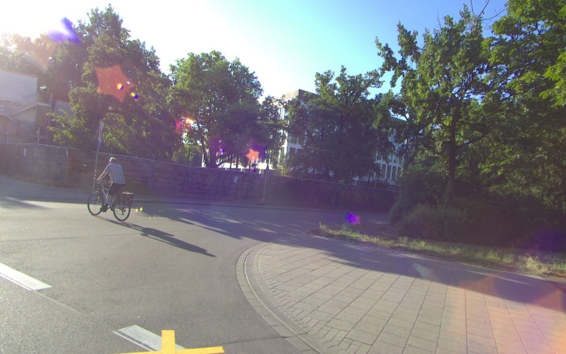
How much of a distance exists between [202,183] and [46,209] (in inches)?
527

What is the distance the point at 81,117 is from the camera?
21.1m

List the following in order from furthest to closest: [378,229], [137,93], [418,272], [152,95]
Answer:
[137,93], [152,95], [378,229], [418,272]

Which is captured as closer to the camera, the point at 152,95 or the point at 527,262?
the point at 527,262

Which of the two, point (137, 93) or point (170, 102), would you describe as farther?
point (170, 102)

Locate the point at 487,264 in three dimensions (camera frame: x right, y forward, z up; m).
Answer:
(6.00, 10.18, -2.48)

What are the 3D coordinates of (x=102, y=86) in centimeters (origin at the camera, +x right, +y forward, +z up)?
(-974, 1931, 467)

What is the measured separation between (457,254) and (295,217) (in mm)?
10314

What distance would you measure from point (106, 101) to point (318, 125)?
697 inches

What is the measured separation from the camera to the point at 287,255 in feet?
26.9

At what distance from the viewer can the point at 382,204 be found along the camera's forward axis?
115ft

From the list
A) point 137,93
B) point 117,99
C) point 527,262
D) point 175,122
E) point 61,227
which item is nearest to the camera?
point 61,227

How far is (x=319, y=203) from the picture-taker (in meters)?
31.2

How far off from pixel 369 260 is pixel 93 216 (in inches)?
333

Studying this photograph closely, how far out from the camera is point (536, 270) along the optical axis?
966 cm

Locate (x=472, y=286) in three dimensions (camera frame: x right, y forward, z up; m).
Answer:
(3.77, 6.85, -2.09)

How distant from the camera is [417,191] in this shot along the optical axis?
60.9ft

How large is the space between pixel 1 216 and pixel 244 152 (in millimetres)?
18129

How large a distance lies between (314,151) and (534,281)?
82.1ft

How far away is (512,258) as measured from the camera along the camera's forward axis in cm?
1063

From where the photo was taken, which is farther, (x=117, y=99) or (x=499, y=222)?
(x=117, y=99)

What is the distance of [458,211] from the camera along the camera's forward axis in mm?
14642

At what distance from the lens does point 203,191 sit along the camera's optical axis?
80.7 ft
